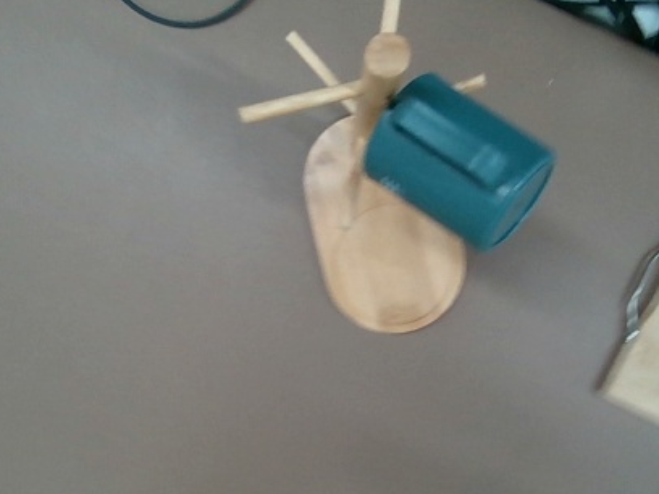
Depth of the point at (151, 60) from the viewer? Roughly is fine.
Roughly 635 mm from the viewpoint.
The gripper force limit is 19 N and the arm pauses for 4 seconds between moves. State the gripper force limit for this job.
19 N
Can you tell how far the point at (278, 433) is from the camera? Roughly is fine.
The point at (278, 433) sits about 626 mm away.
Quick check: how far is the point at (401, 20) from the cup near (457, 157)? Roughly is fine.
Best guess: 312 mm.
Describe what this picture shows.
A teal mug hangs from a wooden stand with several pegs on a plain greyish-brown surface, with a few other objects partly visible at the edges.
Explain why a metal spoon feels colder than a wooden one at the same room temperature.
Metal conducts heat away from your hand faster than wood does.
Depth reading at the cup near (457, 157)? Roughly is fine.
The cup near (457, 157) sits about 377 mm away.
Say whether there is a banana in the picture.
No, there isn't.
